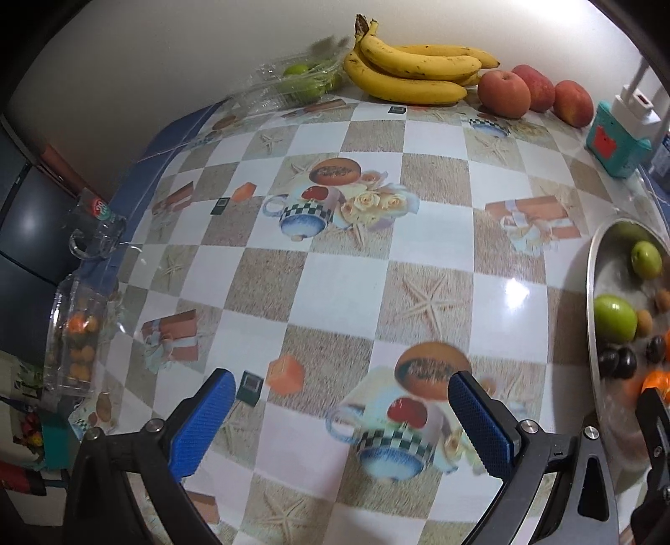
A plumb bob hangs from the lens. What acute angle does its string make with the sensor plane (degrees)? 62°
